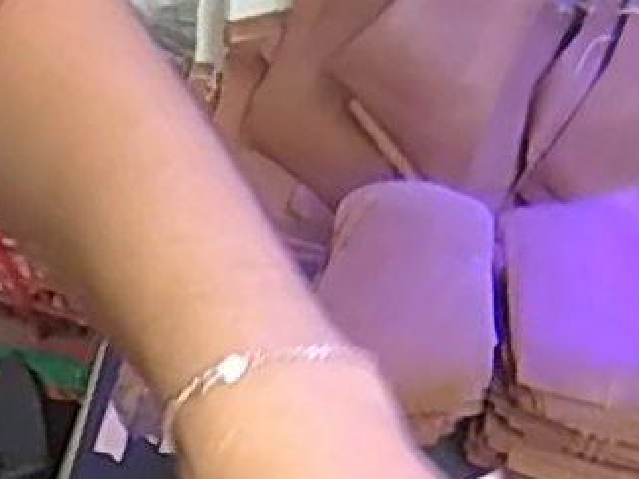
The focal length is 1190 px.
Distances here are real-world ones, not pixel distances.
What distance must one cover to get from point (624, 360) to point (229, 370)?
153 mm

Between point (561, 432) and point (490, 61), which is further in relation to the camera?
point (490, 61)

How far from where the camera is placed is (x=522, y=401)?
35.3cm

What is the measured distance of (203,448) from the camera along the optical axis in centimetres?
24.4

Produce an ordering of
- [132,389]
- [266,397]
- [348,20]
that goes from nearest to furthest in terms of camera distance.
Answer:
[266,397]
[132,389]
[348,20]

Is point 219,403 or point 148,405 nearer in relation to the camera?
point 219,403

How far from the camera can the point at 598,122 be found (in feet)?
1.465

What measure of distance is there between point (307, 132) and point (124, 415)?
0.138 metres

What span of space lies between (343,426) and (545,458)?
141 millimetres

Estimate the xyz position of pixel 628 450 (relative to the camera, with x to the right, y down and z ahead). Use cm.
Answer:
(9.2, 6.3, 35.3)

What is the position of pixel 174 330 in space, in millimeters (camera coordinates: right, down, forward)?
(-32, 20, 264)

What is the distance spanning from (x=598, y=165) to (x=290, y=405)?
9.30 inches

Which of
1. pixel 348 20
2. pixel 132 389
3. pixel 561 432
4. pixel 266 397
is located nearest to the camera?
pixel 266 397

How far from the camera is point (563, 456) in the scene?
364mm

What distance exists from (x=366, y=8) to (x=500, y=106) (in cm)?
6.4

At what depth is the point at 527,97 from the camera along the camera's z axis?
1.479 feet

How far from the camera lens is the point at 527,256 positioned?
37.9 centimetres

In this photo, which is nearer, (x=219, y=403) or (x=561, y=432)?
(x=219, y=403)

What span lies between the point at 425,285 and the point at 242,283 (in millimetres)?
111

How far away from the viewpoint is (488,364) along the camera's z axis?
36.4cm

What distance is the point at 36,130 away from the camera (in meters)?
0.304

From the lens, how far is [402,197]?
1.274 feet

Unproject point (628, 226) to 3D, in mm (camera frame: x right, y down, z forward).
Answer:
(99, -4, 382)
